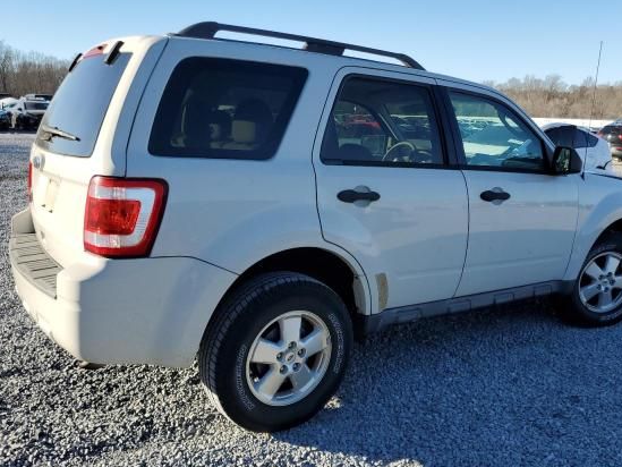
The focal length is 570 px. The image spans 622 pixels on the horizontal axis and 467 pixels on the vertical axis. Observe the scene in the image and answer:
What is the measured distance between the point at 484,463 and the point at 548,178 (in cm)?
213

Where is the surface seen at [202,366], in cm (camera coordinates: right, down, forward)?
(-53, 65, 280)

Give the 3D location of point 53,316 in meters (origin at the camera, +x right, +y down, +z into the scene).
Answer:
(-1.15, 0.37, 2.60)

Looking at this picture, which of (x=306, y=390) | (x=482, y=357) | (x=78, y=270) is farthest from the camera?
(x=482, y=357)

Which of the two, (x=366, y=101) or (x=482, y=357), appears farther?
(x=482, y=357)

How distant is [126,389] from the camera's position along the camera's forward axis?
334 centimetres

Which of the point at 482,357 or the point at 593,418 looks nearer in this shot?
the point at 593,418

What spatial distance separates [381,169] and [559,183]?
1.63 m

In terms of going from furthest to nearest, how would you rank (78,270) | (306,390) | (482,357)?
(482,357)
(306,390)
(78,270)

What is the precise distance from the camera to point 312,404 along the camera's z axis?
3030 mm

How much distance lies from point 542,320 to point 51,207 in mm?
3789

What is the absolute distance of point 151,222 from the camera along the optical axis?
96.9 inches

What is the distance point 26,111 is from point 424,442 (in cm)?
3415

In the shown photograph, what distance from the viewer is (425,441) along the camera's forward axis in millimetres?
2892

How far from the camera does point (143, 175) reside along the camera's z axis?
2451mm

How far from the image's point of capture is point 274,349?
287 cm

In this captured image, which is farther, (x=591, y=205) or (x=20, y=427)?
(x=591, y=205)

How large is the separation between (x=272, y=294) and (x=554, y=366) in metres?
2.20

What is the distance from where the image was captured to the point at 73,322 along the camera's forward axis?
97.8 inches

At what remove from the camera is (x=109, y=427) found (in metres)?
2.93

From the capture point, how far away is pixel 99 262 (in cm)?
245

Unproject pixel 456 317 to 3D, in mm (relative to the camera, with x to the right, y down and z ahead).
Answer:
(1206, 702, 4734)

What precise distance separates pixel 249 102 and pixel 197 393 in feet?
5.48
